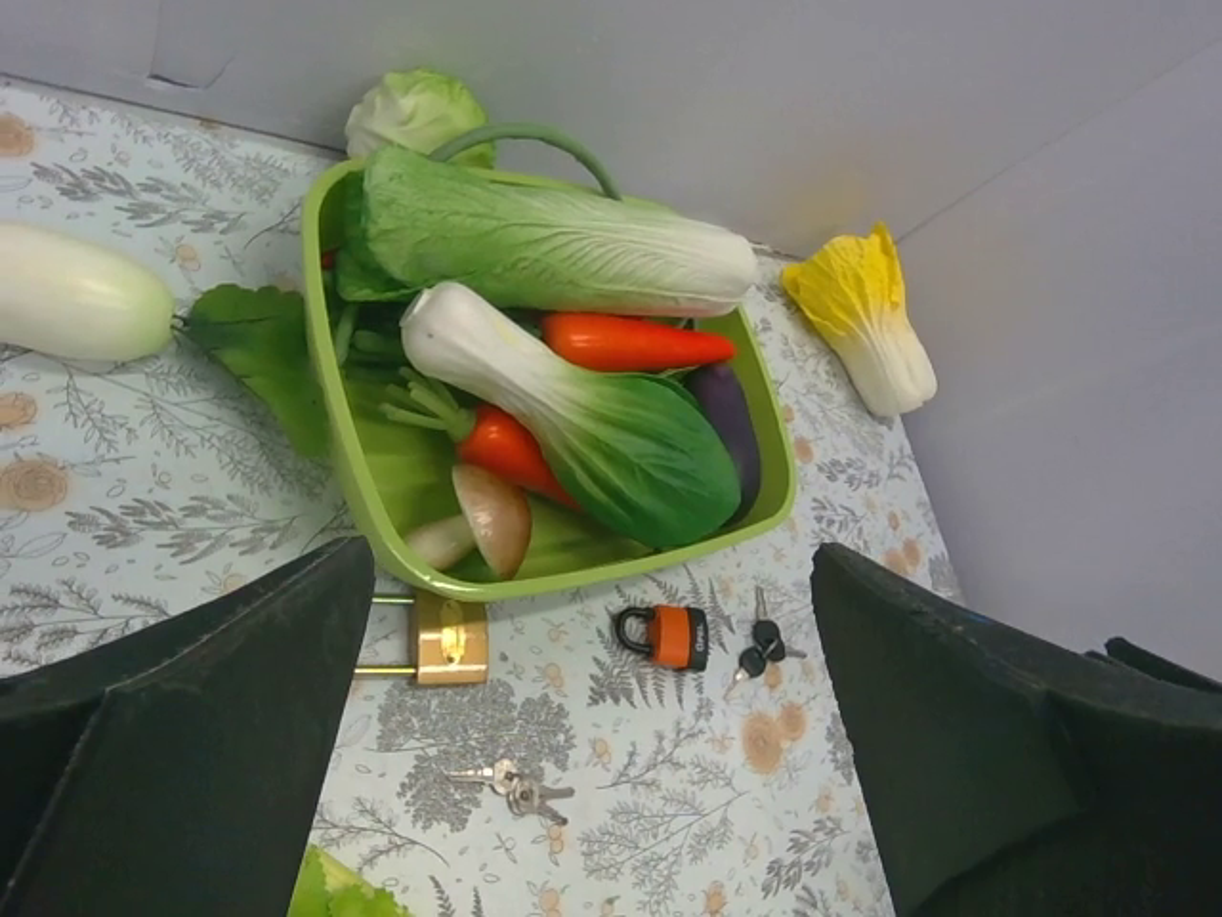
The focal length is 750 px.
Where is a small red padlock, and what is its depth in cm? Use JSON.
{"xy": [676, 631], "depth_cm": 53.6}
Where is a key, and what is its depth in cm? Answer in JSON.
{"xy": [503, 772], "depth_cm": 44.7}
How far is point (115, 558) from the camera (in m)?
0.369
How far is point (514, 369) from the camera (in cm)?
42.3
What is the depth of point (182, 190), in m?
0.455
